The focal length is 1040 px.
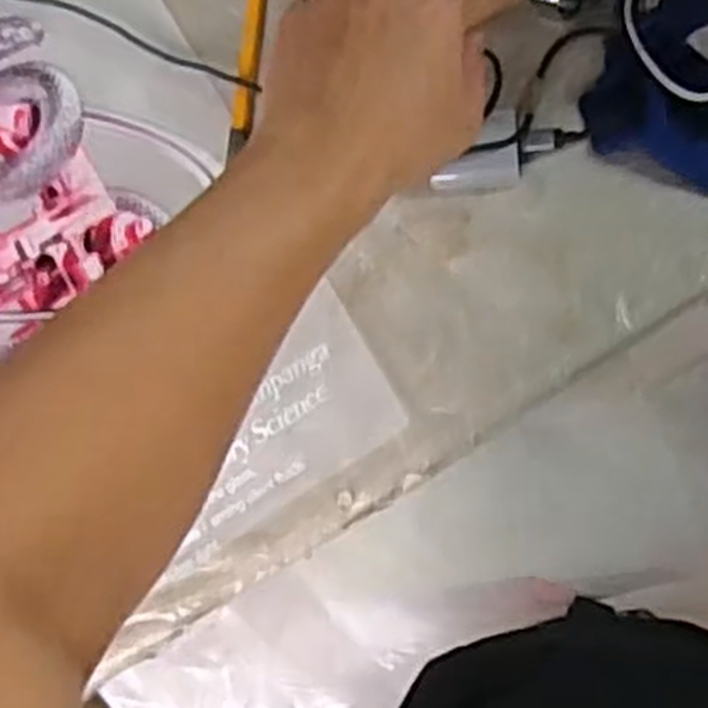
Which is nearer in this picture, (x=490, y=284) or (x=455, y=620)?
(x=490, y=284)

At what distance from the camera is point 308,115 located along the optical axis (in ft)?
1.357

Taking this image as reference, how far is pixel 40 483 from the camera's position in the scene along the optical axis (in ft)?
1.013

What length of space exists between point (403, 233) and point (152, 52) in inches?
7.18

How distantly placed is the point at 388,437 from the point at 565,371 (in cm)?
10.0

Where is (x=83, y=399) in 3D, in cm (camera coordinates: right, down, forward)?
(-8.0, 1.3, 32.6)

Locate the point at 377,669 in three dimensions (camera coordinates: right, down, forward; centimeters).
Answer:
(1.6, 18.5, 62.0)

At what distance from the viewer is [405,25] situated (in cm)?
42.7

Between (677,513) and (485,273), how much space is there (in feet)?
0.781

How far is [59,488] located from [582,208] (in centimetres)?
33.3

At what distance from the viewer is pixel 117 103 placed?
611 mm

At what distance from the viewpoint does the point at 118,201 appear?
61.0 cm

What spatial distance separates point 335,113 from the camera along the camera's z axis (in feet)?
1.351

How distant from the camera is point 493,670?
46.4cm

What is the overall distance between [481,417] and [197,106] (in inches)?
9.34

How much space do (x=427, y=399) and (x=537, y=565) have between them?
240 millimetres

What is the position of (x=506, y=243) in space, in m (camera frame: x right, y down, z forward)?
(0.083, -0.060, 0.551)

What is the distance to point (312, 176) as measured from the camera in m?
0.397

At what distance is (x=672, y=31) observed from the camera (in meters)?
0.509
